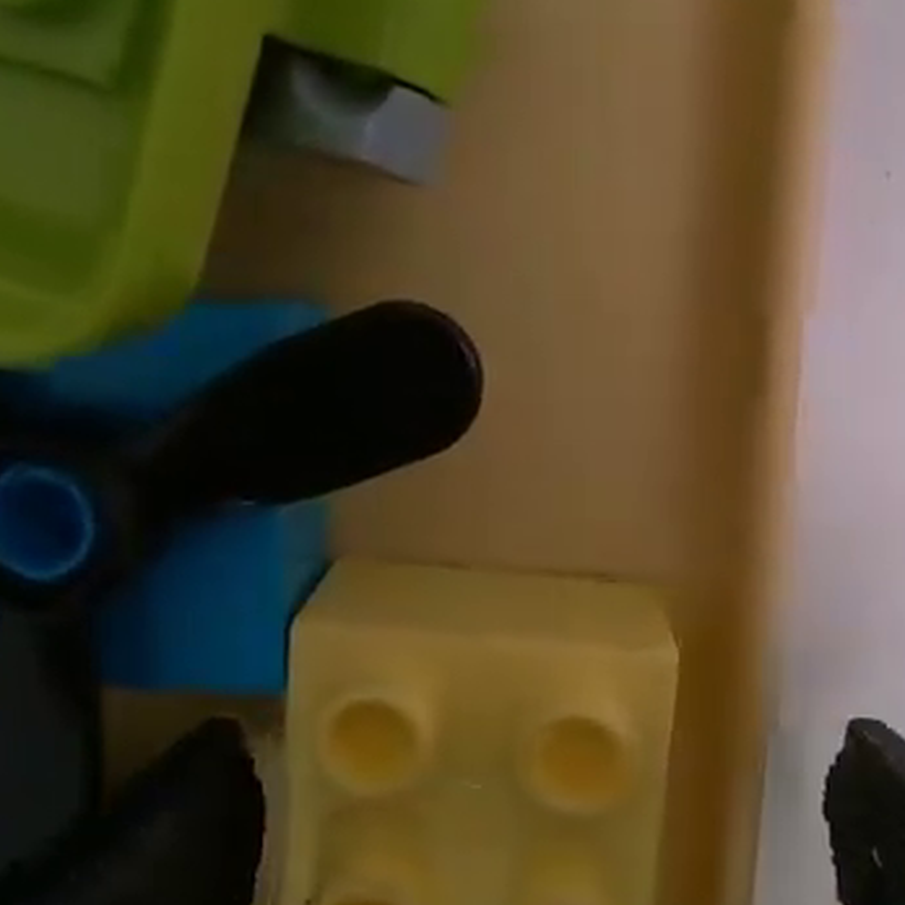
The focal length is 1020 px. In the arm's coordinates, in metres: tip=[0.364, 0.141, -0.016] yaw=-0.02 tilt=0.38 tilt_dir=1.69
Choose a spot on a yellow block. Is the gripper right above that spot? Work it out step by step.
Yellow block: pixel (479, 791)
Spot straight below the gripper: (539, 776)
Error right in the picture ≈ -0.004 m
Error up in the picture ≈ 0.004 m
Picture right, in the arm's axes = (cos(yaw), sin(yaw)) = (cos(-0.02), sin(-0.02)) = (1.000, -0.020)
Picture up, in the arm's axes = (-sin(yaw), cos(yaw)) = (0.020, 1.000)
Move = error right * picture right + error up * picture up = -0.004 * (1.000, -0.020) + 0.004 * (0.020, 1.000) = (-0.004, 0.004) m
New position = tip + move = (0.364, 0.141) + (-0.004, 0.004) = (0.360, 0.145) m
Length of the move = sqrt((-0.004)^2 + 0.004^2) = 0.006 m
Lined up (within 0.02 m)? 0.006 < 0.02, so yes
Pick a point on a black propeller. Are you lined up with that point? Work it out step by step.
Black propeller: pixel (308, 406)
Spot straight below the gripper: (539, 776)
Error right in the picture ≈ -0.017 m
Error up in the picture ≈ 0.036 m
Picture right, in the arm's axes = (cos(yaw), sin(yaw)) = (cos(-0.02), sin(-0.02)) = (1.000, -0.020)
Picture up, in the arm's axes = (-sin(yaw), cos(yaw)) = (0.020, 1.000)
Move = error right * picture right + error up * picture up = -0.017 * (1.000, -0.020) + 0.036 * (0.020, 1.000) = (-0.016, 0.036) m
New position = tip + move = (0.364, 0.141) + (-0.016, 0.036) = (0.348, 0.177) m
Length of the move = sqrt((-0.016)^2 + 0.036^2) = 0.039 m
Lined up (within 0.02 m)? 0.039 >= 0.02, so no
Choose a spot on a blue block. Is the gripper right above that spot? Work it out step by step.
Blue block: pixel (214, 602)
Spot straight below the gripper: (539, 776)
Error right in the picture ≈ -0.026 m
Error up in the picture ≈ 0.019 m
Picture right, in the arm's axes = (cos(yaw), sin(yaw)) = (cos(-0.02), sin(-0.02)) = (1.000, -0.020)
Picture up, in the arm's axes = (-sin(yaw), cos(yaw)) = (0.020, 1.000)
Move = error right * picture right + error up * picture up = -0.026 * (1.000, -0.020) + 0.019 * (0.020, 1.000) = (-0.026, 0.020) m
New position = tip + move = (0.364, 0.141) + (-0.026, 0.020) = (0.338, 0.161) m
Length of the move = sqrt((-0.026)^2 + 0.020^2) = 0.033 m
Lined up (within 0.02 m)? 0.033 >= 0.02, so no
